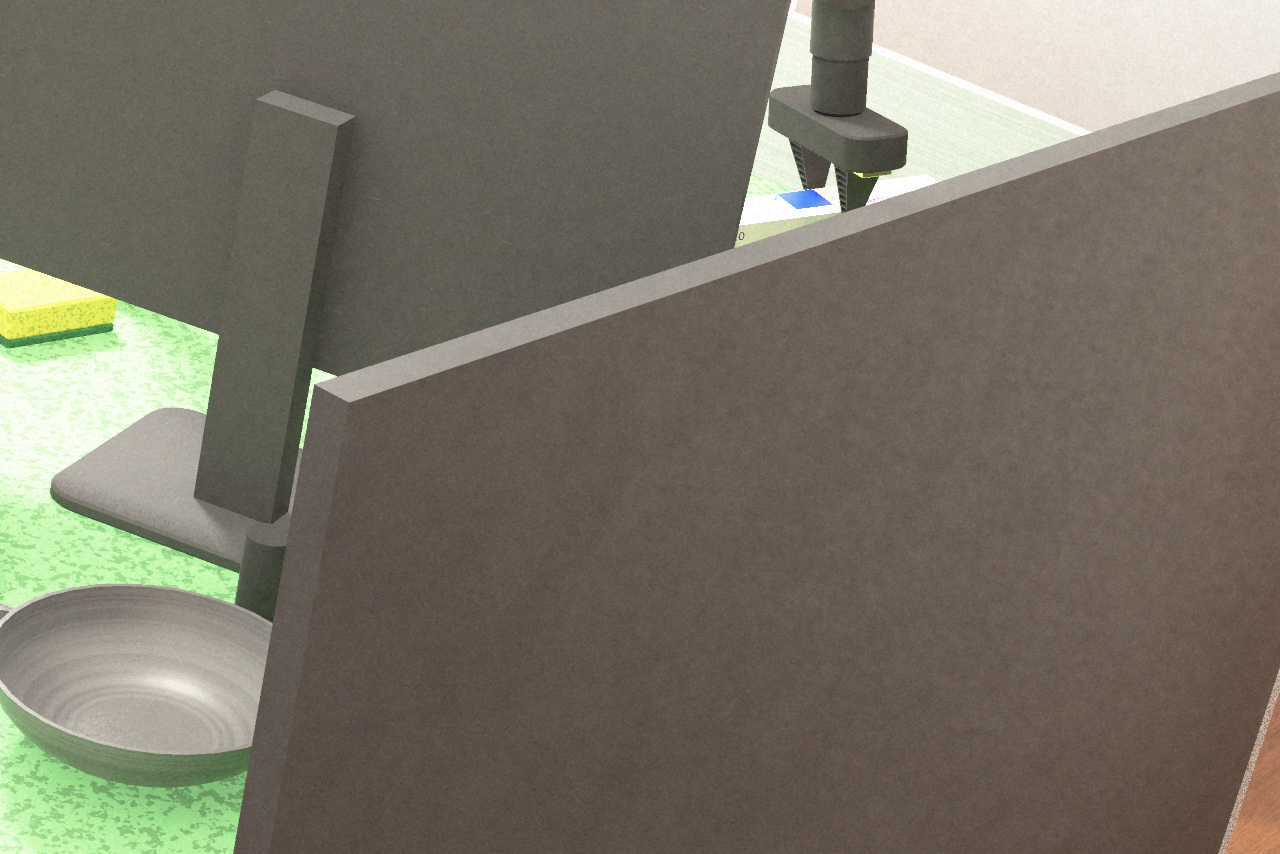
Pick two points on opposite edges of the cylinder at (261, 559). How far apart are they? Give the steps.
Physical size ≈ 5.3 cm
Edges: (253, 612), (268, 523)
Apparent size = √((268 − 253)² + (612 − 523)²) = 90 px
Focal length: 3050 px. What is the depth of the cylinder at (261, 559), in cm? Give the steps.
Depth = focal length × physical size ÷ apparent size = 3050 × 5.3 ÷ 90 = 179.6 cm
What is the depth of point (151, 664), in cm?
173.2
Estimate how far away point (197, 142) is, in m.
1.877
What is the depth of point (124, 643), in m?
1.733
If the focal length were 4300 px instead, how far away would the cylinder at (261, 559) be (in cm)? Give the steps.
Depth = focal length × physical size ÷ apparent size = 4300 × 5.3 ÷ 90 = 253.2 cm
